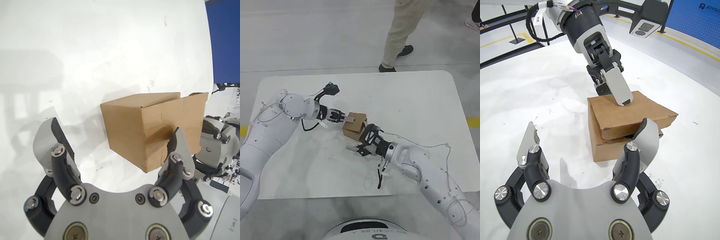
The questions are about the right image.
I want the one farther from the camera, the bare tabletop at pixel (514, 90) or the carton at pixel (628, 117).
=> the bare tabletop
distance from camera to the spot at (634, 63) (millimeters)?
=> 372 mm
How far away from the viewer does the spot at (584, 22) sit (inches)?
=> 5.5 in
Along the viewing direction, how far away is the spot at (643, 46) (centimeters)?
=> 183.8 cm
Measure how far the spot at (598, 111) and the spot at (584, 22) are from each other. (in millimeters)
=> 126 mm
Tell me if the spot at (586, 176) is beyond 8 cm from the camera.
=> yes
